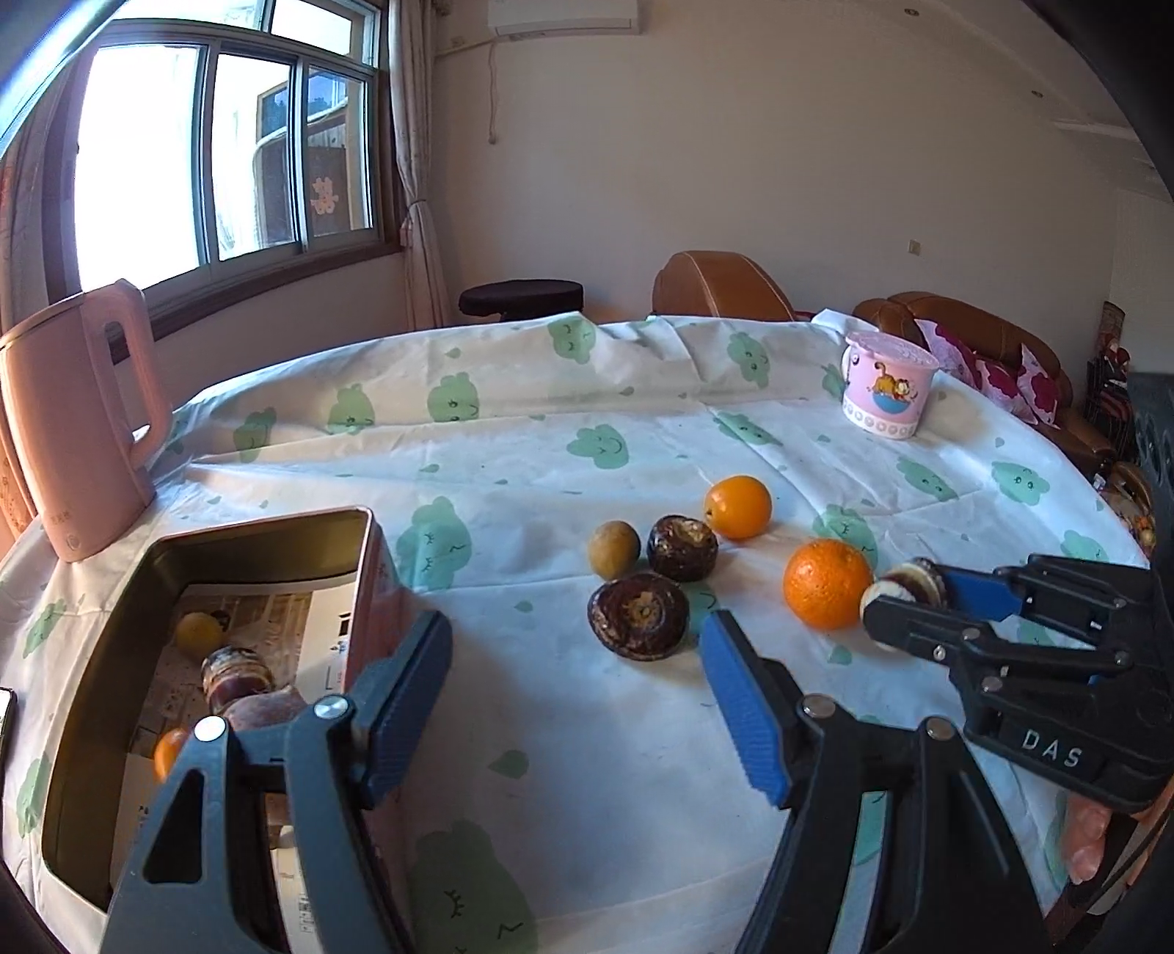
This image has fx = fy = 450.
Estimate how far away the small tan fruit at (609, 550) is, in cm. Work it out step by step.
Physical size: about 2.7 cm
Endpoints: (589, 561), (638, 537)
Apparent size = sqrt((638 - 589)^2 + (561 - 537)^2) = 55 px
Distance from the camera = focal length * physical size / apparent size = 450 * 2.7 / 55 = 22.1 cm
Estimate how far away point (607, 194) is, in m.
1.966
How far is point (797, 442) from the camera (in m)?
0.338
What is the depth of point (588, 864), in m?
0.109
